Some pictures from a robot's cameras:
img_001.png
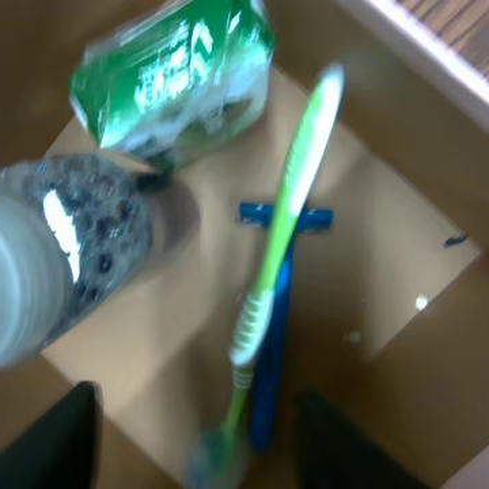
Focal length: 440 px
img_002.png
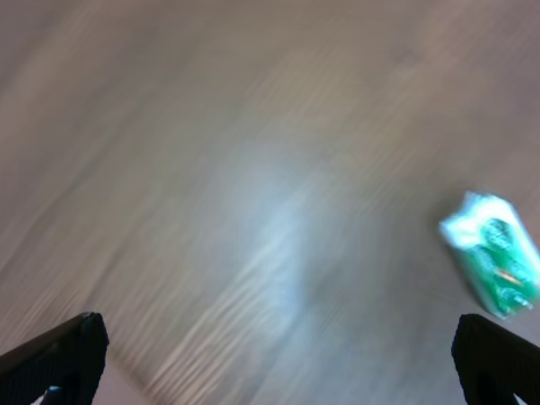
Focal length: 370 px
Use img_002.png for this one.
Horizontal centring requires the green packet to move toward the left.
